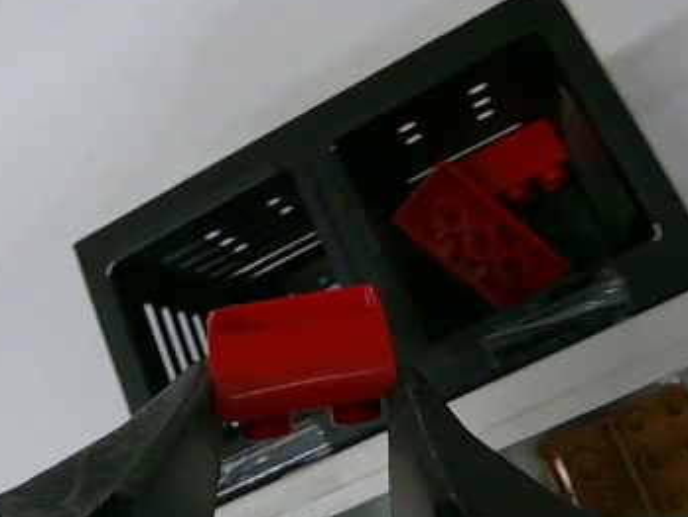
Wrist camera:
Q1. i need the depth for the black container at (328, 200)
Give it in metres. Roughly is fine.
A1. 0.26

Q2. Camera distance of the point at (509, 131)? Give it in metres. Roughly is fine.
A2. 0.32

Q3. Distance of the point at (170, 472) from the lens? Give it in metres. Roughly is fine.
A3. 0.10

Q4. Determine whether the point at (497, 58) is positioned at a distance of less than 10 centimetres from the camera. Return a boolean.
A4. False

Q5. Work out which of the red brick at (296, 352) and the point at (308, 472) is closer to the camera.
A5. red brick at (296, 352)

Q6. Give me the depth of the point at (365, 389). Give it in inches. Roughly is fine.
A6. 5

